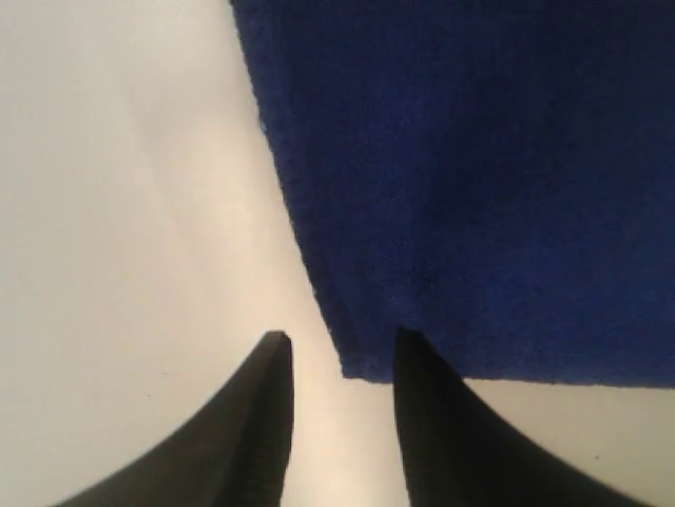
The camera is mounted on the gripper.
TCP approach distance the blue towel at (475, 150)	1.7 cm
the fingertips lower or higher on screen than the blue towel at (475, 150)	lower
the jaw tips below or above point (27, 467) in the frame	above
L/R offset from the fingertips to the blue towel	right: 3.0 cm
